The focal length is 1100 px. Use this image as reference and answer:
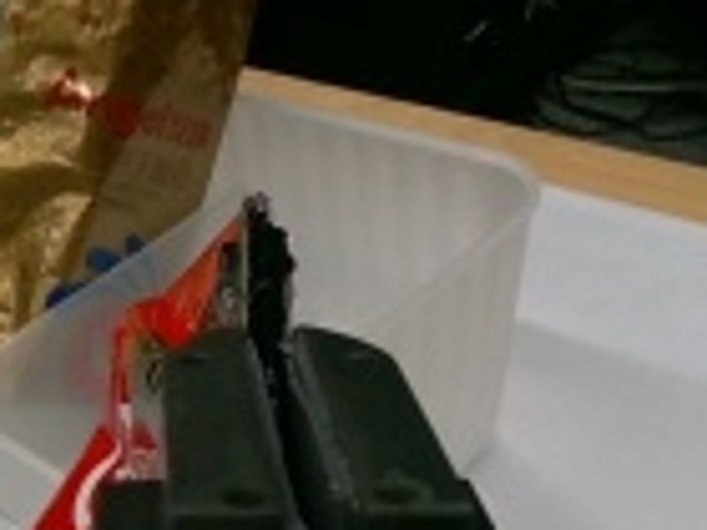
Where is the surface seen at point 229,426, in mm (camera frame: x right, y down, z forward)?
(-10, 13, 88)

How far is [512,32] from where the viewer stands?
1937mm

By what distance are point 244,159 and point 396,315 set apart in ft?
0.41

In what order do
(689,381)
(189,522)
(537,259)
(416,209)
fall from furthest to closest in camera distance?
1. (537,259)
2. (689,381)
3. (416,209)
4. (189,522)

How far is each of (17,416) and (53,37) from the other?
0.376 ft

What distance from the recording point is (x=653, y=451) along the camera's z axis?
1.151 feet

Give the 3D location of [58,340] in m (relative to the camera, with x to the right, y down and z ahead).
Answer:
(-0.091, 0.023, 0.328)

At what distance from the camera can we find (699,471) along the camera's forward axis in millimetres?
343

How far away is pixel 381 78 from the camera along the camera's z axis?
6.157 ft

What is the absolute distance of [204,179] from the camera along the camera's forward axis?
365 mm

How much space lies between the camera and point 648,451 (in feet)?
1.15

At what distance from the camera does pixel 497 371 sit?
13.10 inches

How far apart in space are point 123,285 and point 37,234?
0.03m

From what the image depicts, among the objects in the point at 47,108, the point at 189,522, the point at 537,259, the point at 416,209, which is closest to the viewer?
the point at 189,522

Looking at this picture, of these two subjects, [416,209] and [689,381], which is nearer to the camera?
[416,209]

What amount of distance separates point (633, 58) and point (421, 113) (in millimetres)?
1632

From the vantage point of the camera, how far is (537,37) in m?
2.01

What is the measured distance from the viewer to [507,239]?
0.970 ft

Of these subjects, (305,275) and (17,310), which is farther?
(305,275)

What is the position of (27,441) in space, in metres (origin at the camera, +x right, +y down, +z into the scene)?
(-0.102, 0.055, 0.332)

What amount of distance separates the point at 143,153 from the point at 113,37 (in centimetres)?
3.7

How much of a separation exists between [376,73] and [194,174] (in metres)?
1.54

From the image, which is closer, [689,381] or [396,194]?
[396,194]
